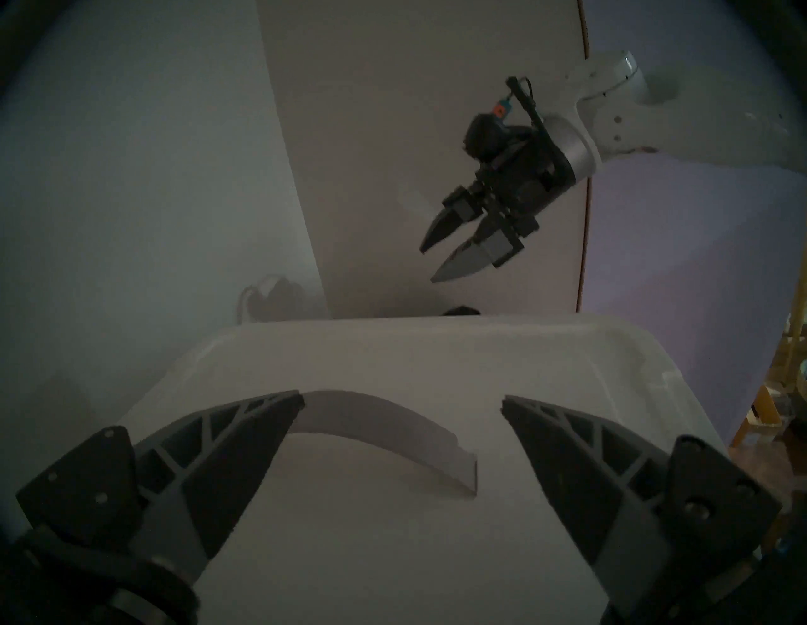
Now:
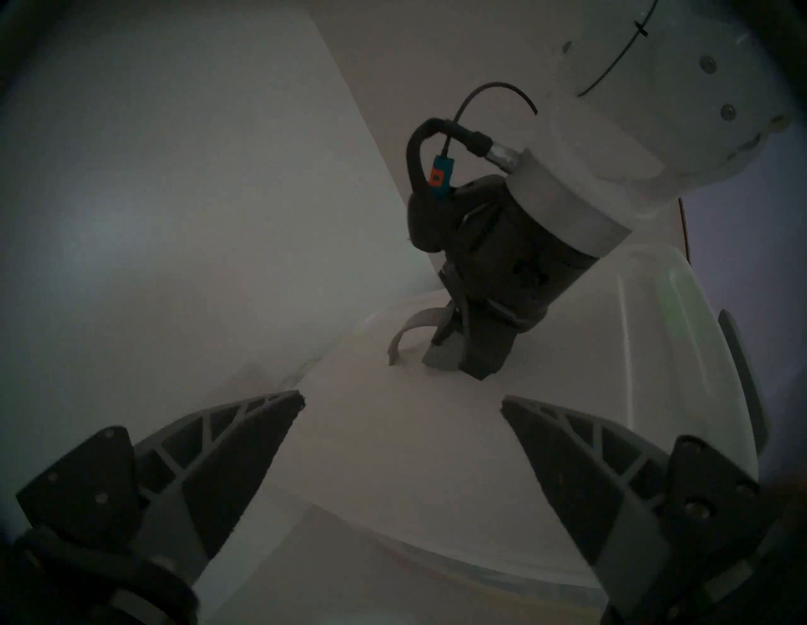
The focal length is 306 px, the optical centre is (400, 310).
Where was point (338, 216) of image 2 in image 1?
[207, 193]
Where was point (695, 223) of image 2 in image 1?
[587, 284]
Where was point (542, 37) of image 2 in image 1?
[490, 59]
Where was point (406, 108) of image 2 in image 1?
[320, 90]
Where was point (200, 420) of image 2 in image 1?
on the gripper
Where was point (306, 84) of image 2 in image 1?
[213, 30]
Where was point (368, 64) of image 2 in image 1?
[292, 29]
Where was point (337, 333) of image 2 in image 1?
[179, 346]
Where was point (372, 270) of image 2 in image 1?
[240, 269]
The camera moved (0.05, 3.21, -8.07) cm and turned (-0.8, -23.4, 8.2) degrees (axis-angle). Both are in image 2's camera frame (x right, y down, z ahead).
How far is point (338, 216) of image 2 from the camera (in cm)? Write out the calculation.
Same point in image 1: (207, 193)
Lens distortion: too large to triangulate
Depth ≈ 58.2 cm
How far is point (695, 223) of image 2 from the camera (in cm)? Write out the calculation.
Same point in image 1: (587, 284)
Lens distortion: too large to triangulate
Depth ≈ 41.3 cm
